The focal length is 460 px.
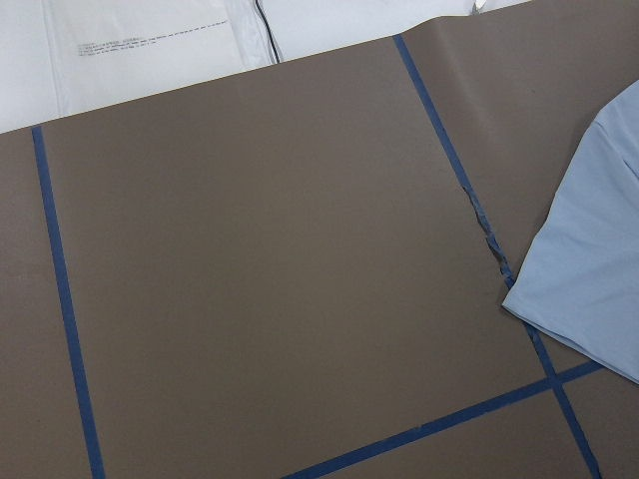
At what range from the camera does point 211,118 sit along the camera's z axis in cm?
48.7

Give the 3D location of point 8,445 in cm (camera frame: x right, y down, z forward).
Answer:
(-26.1, 17.1, 38.6)

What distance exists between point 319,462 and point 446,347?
152 mm

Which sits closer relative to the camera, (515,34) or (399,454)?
(399,454)

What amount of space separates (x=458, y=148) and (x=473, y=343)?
203mm

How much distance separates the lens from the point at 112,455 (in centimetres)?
38.8

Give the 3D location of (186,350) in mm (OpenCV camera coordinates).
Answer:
(-120, 97, 416)

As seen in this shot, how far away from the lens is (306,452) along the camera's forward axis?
0.40m

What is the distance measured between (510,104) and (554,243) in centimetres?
16.2

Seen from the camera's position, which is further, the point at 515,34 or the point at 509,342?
the point at 515,34

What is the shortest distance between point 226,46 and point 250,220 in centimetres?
31.4

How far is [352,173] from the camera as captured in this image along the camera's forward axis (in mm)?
476

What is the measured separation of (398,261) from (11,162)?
39.7 centimetres

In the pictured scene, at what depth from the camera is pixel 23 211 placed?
1.468 feet

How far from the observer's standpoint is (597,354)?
43.1 centimetres

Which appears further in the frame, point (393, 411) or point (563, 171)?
point (563, 171)

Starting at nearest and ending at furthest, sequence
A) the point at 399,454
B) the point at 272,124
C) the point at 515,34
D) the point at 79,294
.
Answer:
the point at 399,454 < the point at 79,294 < the point at 272,124 < the point at 515,34

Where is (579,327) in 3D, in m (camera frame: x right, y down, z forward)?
(0.245, 0.081, 0.438)

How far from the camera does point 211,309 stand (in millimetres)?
428

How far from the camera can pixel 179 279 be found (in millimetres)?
435

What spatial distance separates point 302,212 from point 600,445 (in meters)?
0.34

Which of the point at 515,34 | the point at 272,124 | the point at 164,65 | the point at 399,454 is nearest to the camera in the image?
the point at 399,454

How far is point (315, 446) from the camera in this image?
39.8 cm
